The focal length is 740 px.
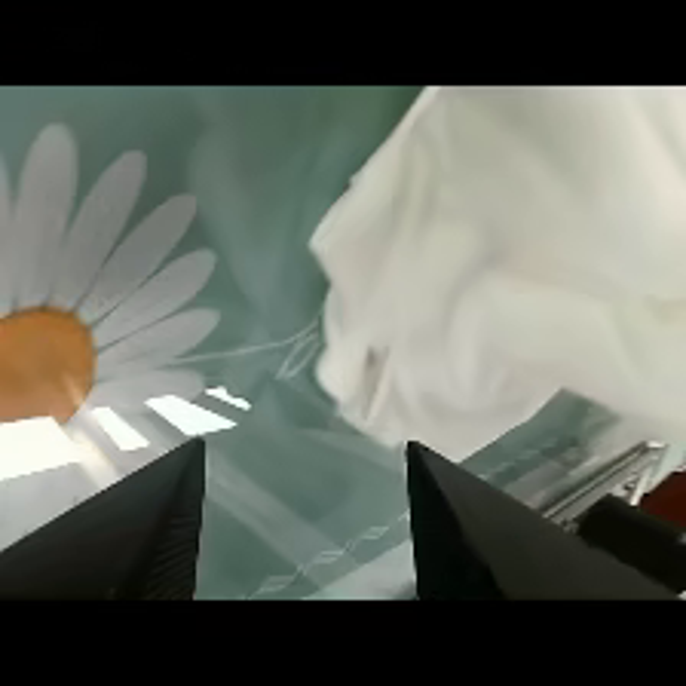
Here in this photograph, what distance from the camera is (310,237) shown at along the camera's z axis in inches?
9.69

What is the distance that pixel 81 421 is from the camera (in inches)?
8.20

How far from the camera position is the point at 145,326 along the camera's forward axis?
21.2 centimetres

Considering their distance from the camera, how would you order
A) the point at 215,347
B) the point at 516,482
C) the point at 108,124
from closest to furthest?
the point at 108,124 → the point at 215,347 → the point at 516,482

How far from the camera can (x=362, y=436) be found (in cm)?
31.8

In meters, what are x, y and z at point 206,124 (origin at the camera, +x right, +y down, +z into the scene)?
(-0.031, -0.063, 0.200)

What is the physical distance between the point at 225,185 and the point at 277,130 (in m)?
0.024

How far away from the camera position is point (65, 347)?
19.6 centimetres

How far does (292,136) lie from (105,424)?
0.102 metres

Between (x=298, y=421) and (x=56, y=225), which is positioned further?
(x=298, y=421)

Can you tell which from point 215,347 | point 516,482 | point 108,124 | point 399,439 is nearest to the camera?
point 108,124

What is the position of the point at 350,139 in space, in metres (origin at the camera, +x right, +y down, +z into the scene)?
(0.010, -0.070, 0.240)

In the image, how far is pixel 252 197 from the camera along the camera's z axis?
0.727ft

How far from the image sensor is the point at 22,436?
7.75 inches

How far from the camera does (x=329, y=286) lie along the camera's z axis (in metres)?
0.263

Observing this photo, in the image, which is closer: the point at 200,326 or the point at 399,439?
the point at 200,326

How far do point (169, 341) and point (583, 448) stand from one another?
0.392 meters

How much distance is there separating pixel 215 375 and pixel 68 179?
83 mm

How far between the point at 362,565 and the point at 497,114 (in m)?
0.217

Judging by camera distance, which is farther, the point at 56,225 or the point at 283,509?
the point at 283,509

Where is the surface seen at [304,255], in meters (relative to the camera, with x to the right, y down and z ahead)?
(-0.005, -0.033, 0.247)

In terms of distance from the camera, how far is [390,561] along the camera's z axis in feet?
1.252

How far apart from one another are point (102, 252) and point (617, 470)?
1.689ft
